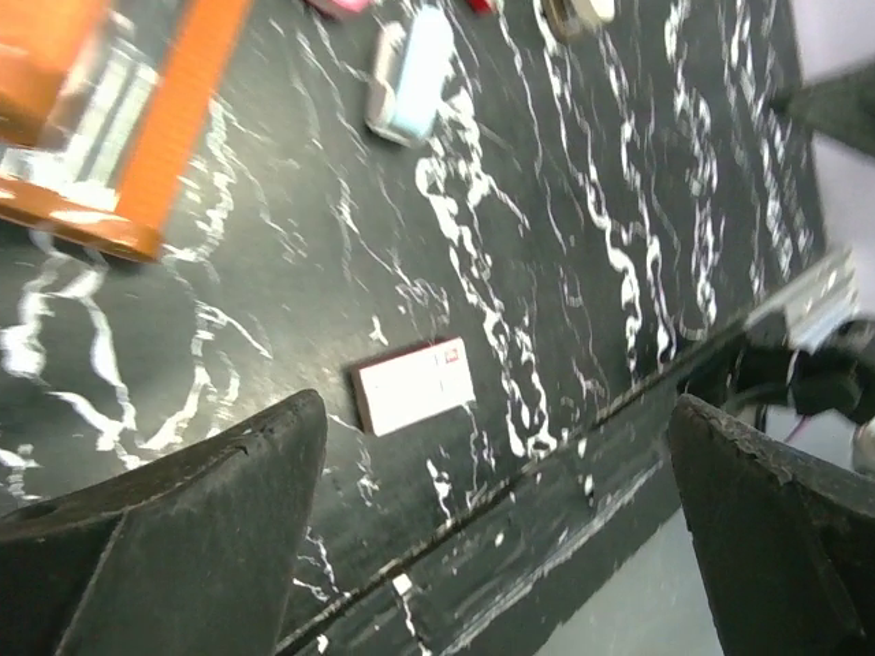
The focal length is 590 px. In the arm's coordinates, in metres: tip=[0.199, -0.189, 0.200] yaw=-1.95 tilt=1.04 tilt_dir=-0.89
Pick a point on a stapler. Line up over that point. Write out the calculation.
Stapler: pixel (412, 55)
Going straight down, the gripper lands at: (253, 361)
Gap right in the picture ≈ 0.069 m
Gap up in the picture ≈ 0.159 m
Picture right, in the arm's axes = (cos(yaw), sin(yaw)) = (cos(-1.95), sin(-1.95)) = (-0.370, -0.929)
Picture up, in the arm's axes = (-sin(yaw), cos(yaw)) = (0.929, -0.370)
Move = gap right × picture right + gap up × picture up = 0.069 × (-0.370, -0.929) + 0.159 × (0.929, -0.370) = (0.122, -0.123) m
Target = tip + move = (0.199, -0.189) + (0.122, -0.123) = (0.321, -0.312) m
Length of the move = √(0.122² + (-0.123)²) = 0.173 m
Lined up before the move (within 0.02 m)? 0.173 ≥ 0.02, so no
